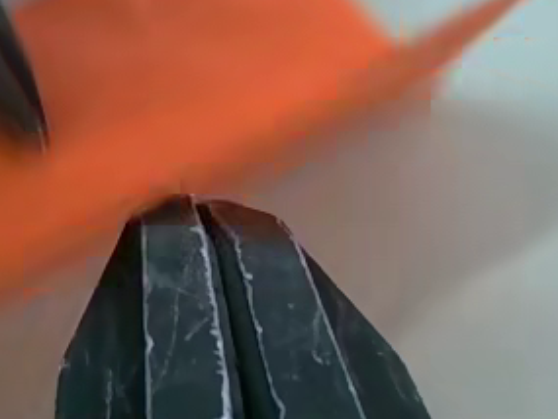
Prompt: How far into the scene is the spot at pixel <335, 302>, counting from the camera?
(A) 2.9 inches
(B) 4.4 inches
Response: (A)

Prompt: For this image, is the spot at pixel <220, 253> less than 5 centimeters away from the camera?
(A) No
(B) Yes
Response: (A)

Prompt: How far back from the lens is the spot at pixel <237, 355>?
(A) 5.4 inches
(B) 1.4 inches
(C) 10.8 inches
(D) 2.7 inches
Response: (D)

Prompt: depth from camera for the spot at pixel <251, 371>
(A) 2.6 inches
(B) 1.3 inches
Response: (A)

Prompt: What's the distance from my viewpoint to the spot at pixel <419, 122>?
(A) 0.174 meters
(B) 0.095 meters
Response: (A)

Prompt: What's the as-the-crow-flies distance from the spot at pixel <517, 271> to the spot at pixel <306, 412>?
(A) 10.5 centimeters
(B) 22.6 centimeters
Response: (A)

